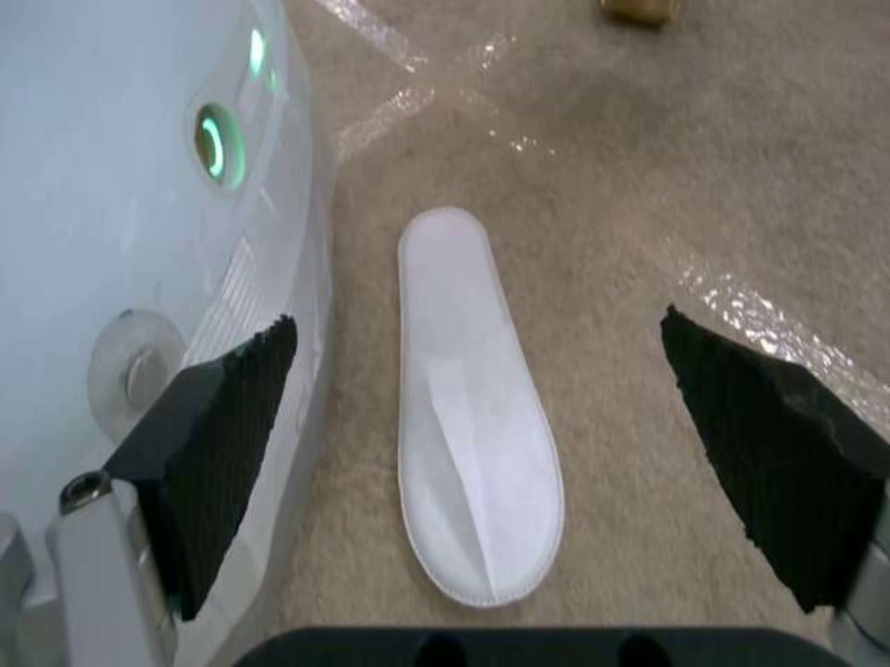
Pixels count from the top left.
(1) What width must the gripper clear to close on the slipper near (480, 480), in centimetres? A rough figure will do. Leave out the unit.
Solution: 10
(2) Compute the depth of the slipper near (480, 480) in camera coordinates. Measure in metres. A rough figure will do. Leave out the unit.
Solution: 0.30
